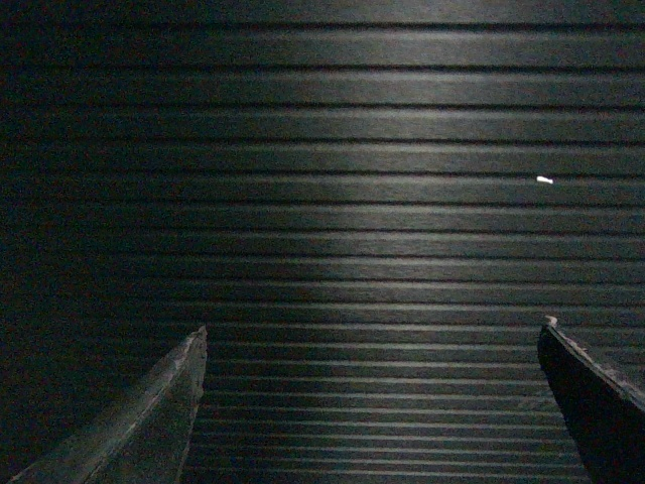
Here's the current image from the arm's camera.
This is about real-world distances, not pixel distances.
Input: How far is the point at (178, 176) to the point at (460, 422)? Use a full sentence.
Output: distance from the point at (178, 176) to the point at (460, 422) is roughly 35 cm
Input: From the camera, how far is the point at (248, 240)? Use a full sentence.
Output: Seen from the camera, the point at (248, 240) lies at a depth of 30 cm.
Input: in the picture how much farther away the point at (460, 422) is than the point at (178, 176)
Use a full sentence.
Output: The point at (460, 422) is more remote from the camera than the point at (178, 176) by 13 cm.
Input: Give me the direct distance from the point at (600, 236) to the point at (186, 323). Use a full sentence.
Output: In the real scene, the point at (600, 236) and the point at (186, 323) are separated by 33 cm, point to point.
